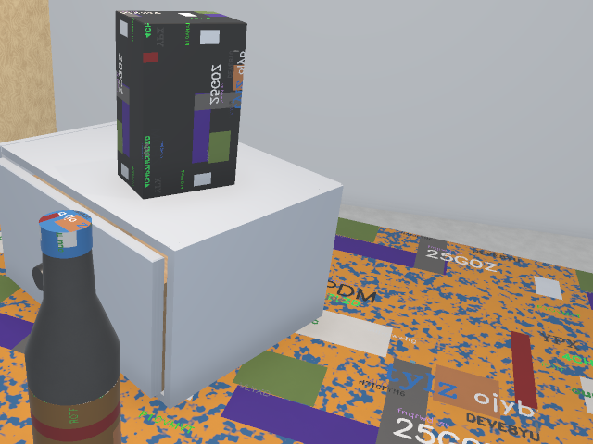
The distance from the camera to point column 20, row 413 is 20.2 inches.
The z-distance from the camera to the bottle at column 71, row 342 is 14.4 inches.
Seen from the camera, the box at column 178, row 100 lies at a depth of 20.7 inches.
Point column 385, row 272 has a depth from the camera of 31.9 inches.
From where the picture was taken, point column 239, row 154 is about 26.8 inches away.
Point column 185, row 129 and point column 40, row 121 differ in depth, and the closer of them is point column 185, row 129.
Depth-wise, of point column 379, row 301 and point column 184, row 388, the nearer is point column 184, row 388.
